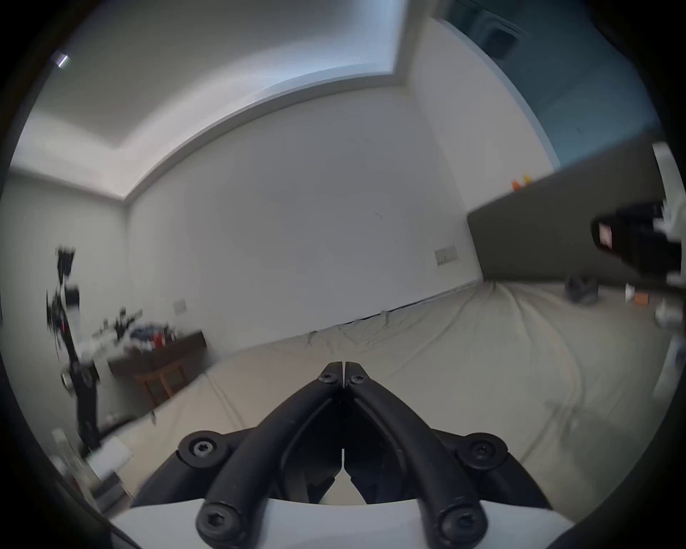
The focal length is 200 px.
Input: Is the surface at (271,298) more in the foreground than the surface at (457,298)? Yes or no?
Output: No
Input: How far does the camera sit from the surface at (269,347) in feet?
Output: About 4.1 ft from the camera.
Input: How far from the camera would you say the surface at (471,134) is in feet?
Output: I'd say 3.1 ft.
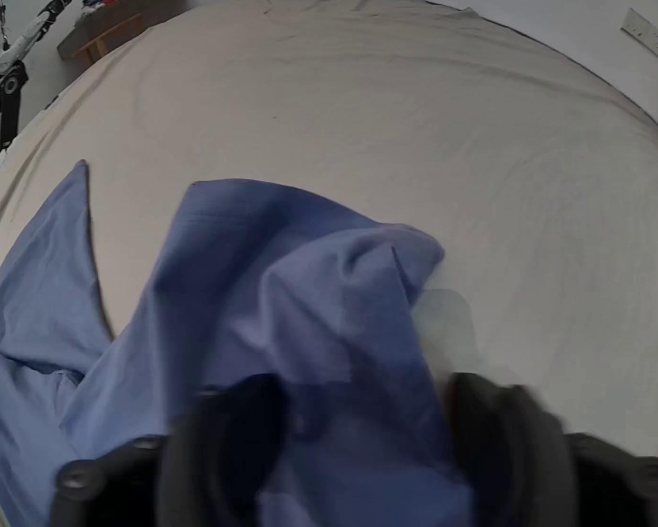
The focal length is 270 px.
Input: Is the surface at (601,230) more in the foreground than the surface at (564,78)? Yes or no?
Output: Yes
Input: How far does the camera sit from the surface at (320,93) in feet?
Output: About 0.7 ft from the camera.
Input: How far from the camera would you say the surface at (445,102) is in feet?
Output: I'd say 0.7 ft.
